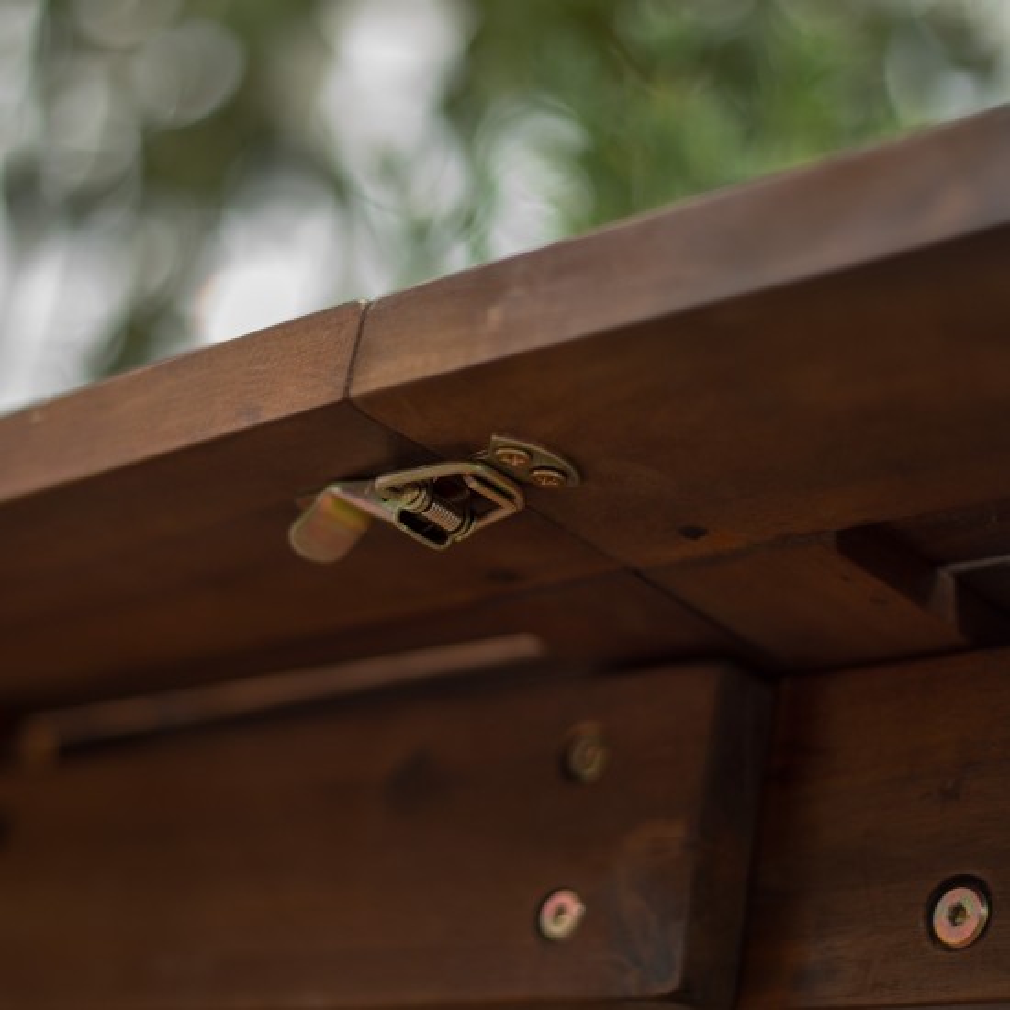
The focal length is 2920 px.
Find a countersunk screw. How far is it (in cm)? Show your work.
Location: (959, 913)
Edges: (948, 948), (972, 880)
Size in the image = √((972 - 948)² + (948 - 880)²) = 72 px
Real size ≈ 1.6 cm
Distance from the camera = focal length × real size / size in the image = 2920 × 1.6 / 72 = 64.9 cm
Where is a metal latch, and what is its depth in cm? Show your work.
Location: (428, 498)
Edges: (289, 535), (572, 465)
Size in the image = √((572 - 289)² + (535 - 465)²) = 292 px
Real size ≈ 6.3 cm
Distance from the camera = focal length × real size / size in the image = 2920 × 6.3 / 292 = 63.0 cm
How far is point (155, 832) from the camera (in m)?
0.848
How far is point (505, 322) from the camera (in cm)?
57.9
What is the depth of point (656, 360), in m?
0.569
